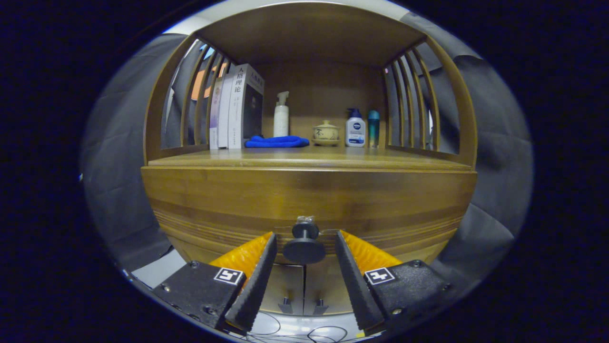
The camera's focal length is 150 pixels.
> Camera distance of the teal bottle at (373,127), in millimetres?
444 millimetres or so.
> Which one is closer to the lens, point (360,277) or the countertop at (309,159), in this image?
Point (360,277) is closer to the camera.
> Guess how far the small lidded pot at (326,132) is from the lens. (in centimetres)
40.0 centimetres from the camera.
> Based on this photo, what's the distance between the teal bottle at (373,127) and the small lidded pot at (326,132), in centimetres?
~17.4 centimetres
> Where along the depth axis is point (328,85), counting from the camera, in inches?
About 17.1 inches from the camera.
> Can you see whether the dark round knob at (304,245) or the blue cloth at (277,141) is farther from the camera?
That would be the blue cloth.
